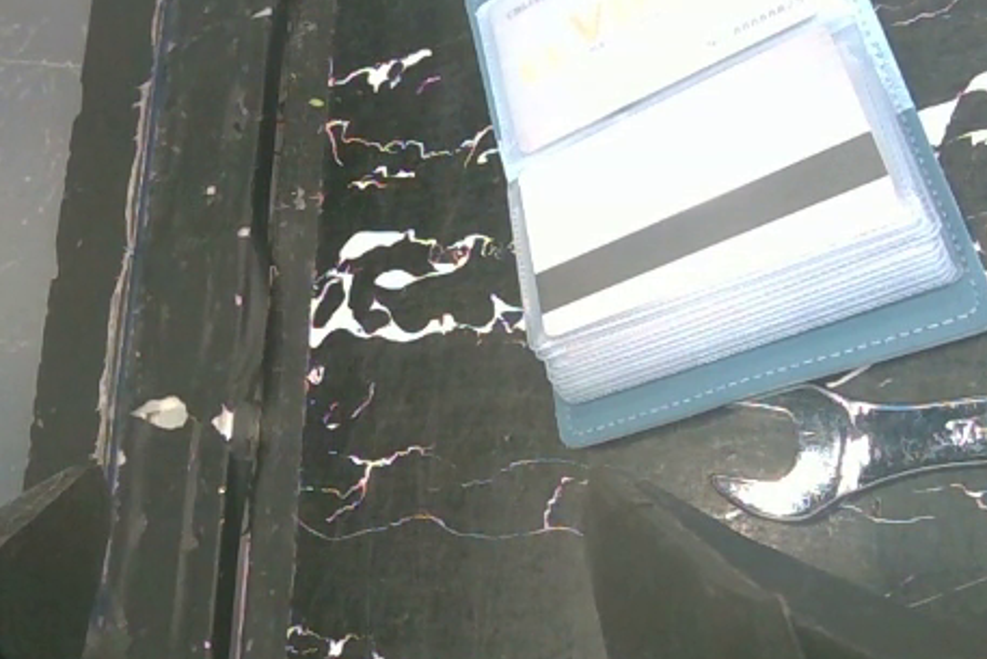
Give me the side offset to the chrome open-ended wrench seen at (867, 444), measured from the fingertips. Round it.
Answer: It's 0.12 meters right.
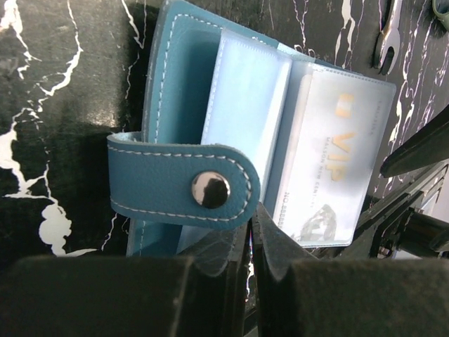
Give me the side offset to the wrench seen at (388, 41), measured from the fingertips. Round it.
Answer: It's 0.10 meters right.
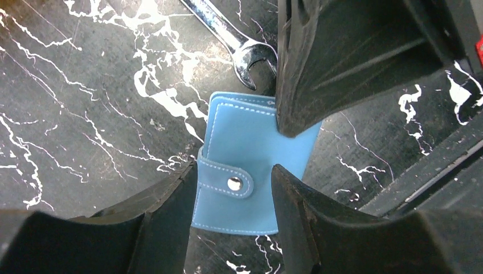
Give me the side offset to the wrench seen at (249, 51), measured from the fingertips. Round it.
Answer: It's 0.01 meters right.
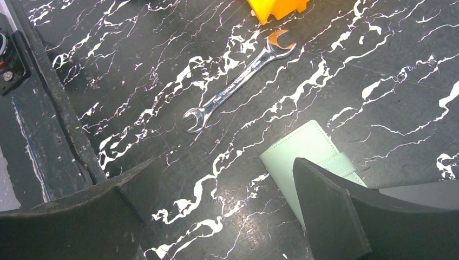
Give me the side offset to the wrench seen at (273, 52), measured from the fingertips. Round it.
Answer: It's 0.06 meters right.
